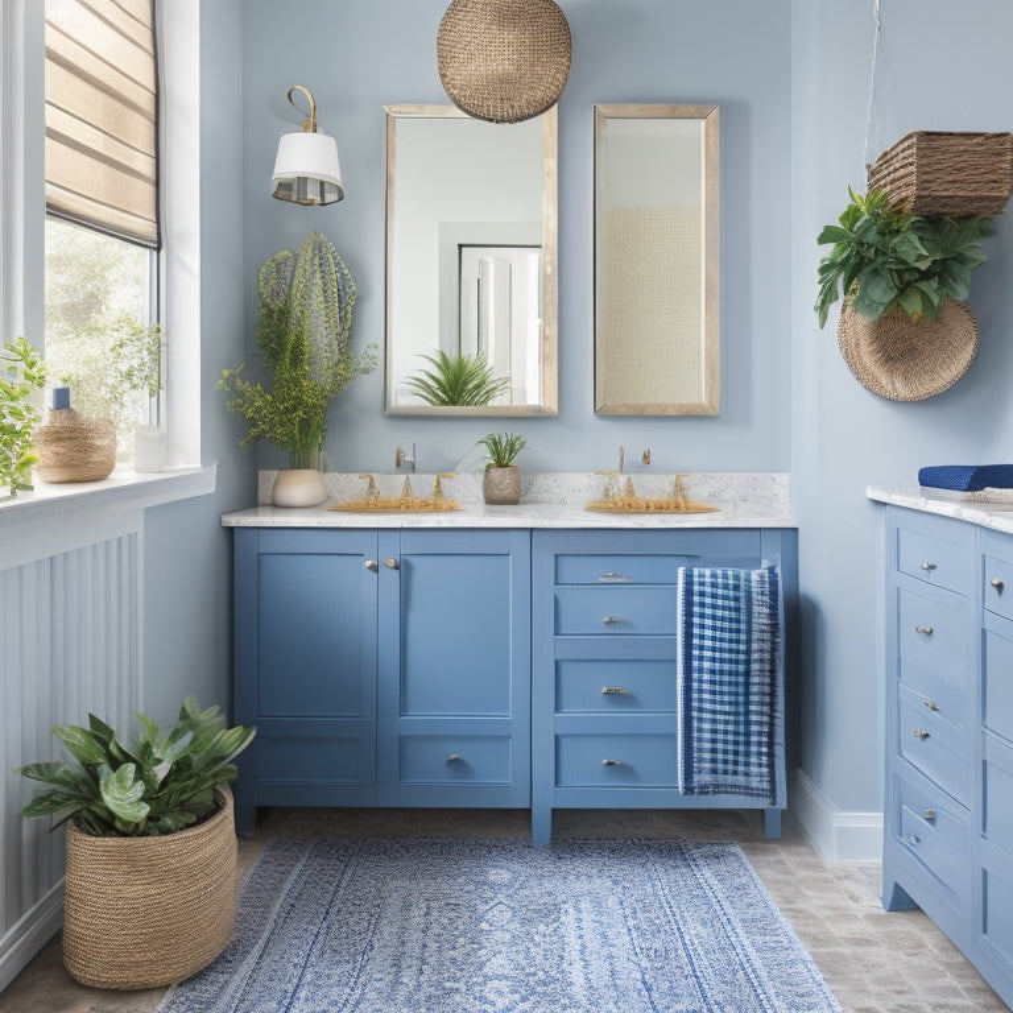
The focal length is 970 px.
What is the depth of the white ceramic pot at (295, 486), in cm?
307.6
